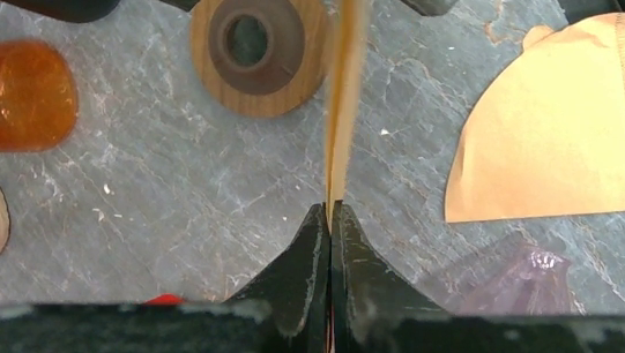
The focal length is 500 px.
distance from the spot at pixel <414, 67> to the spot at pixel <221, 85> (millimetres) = 129
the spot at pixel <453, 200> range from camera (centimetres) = 31.2
